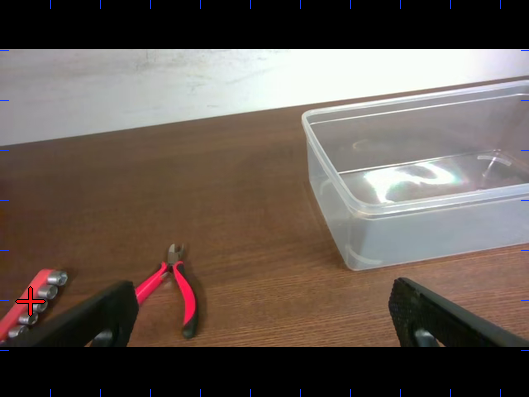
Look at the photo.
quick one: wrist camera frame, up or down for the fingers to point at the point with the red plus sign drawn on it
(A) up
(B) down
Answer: (B) down
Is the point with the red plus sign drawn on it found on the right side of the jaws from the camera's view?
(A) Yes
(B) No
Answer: (B) No
